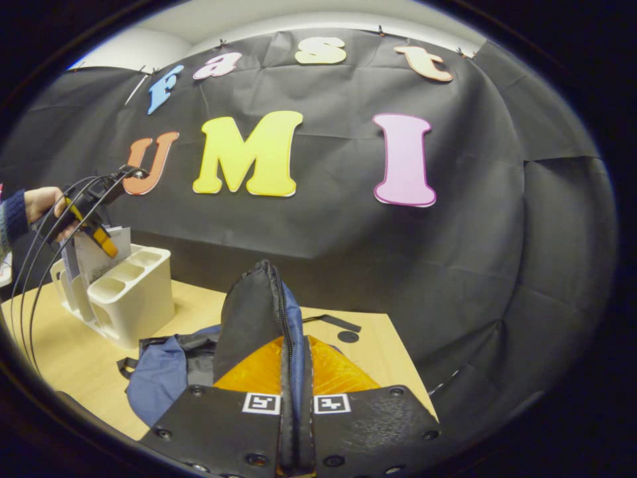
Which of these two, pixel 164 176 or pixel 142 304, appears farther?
pixel 164 176

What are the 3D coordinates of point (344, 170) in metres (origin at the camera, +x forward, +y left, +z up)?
(0.539, -0.071, 0.200)

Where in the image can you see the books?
[101,259]

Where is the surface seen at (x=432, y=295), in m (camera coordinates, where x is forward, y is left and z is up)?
(0.544, -0.332, -0.169)

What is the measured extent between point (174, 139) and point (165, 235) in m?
0.42

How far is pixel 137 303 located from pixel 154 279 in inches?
3.15

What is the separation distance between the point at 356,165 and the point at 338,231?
0.20m

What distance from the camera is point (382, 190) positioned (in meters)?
0.52

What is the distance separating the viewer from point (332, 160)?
0.54 meters

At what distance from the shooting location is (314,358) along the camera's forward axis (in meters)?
0.10

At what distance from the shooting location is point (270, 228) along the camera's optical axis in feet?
1.92

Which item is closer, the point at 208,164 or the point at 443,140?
the point at 443,140

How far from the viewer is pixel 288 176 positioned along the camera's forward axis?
56.7 centimetres

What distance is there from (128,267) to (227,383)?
479 mm

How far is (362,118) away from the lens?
20.64 inches

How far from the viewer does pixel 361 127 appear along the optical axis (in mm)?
525

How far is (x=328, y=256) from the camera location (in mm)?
569

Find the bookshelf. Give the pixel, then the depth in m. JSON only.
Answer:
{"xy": [138, 299], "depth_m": 0.298}

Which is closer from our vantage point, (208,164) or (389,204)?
(389,204)
